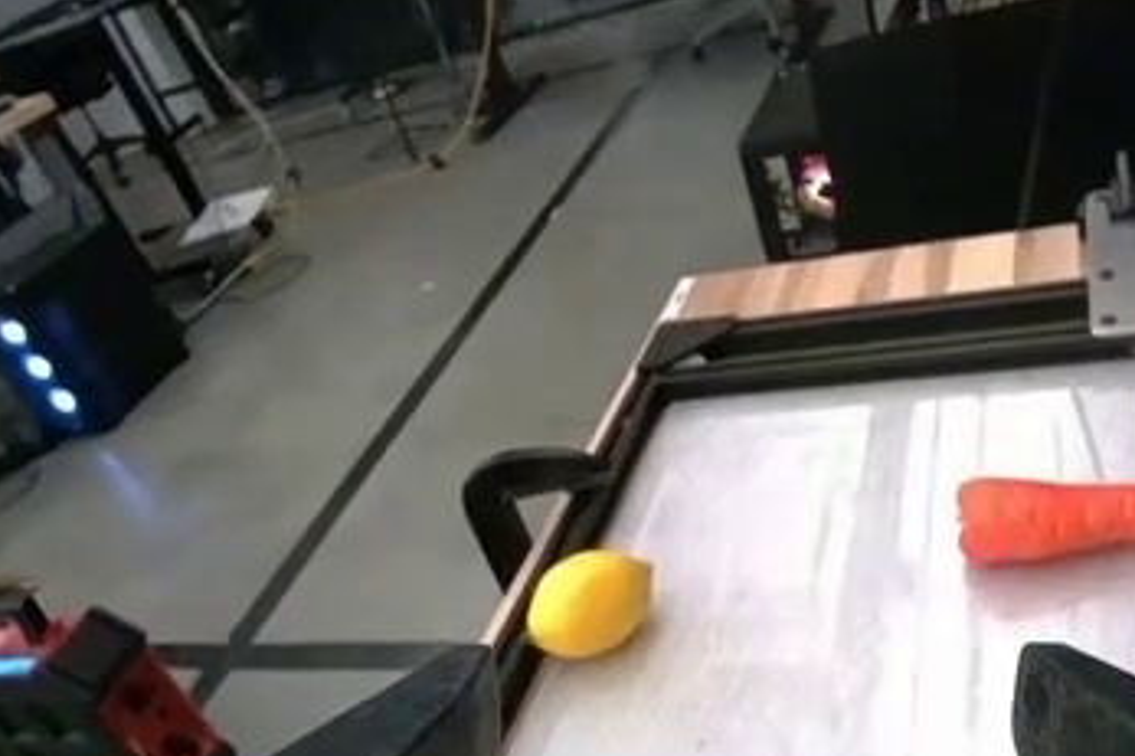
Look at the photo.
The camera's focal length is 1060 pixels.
Question: From the point of view of a person staring straight into this camera, is the carrot toward their left or right?
Answer: left

Question: Suppose a toss meant for the small yellow round fruit at column 593, row 590 hit the carrot instead. Did it go wide to the right or left of the target, as seen by the camera?
Answer: right

